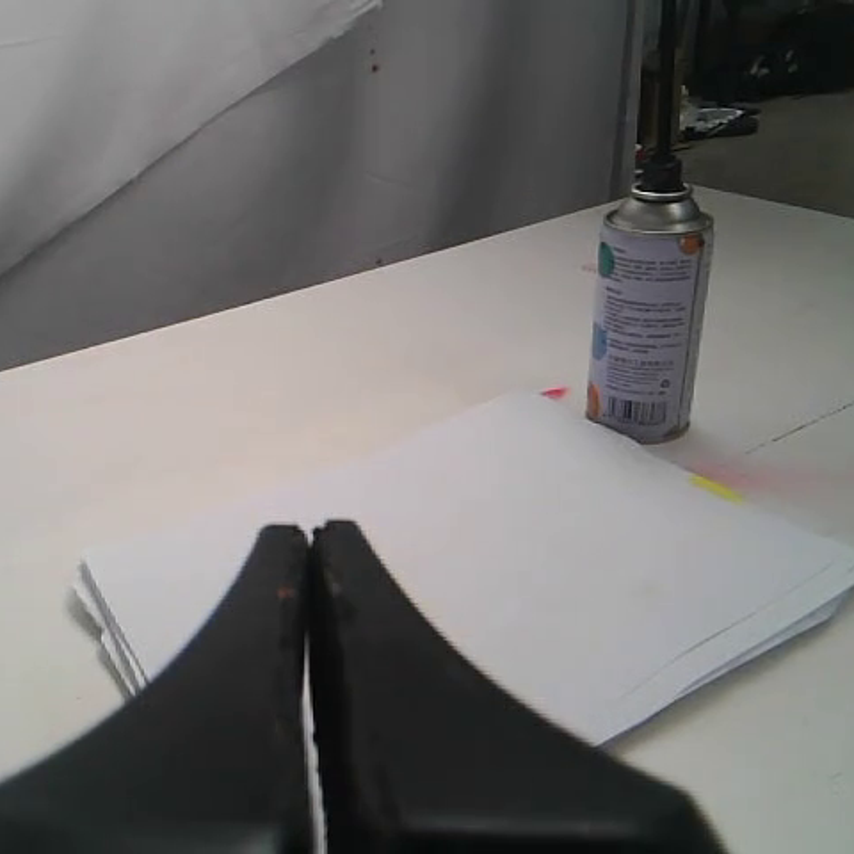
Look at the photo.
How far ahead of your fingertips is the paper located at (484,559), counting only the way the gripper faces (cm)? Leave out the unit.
27.5
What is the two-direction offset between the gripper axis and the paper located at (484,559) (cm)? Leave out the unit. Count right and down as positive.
(+8.9, +16.0)
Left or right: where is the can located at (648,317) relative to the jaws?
right
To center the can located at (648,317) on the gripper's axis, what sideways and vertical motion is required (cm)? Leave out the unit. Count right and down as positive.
(+19.4, +6.6)
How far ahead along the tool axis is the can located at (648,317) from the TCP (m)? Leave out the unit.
0.379
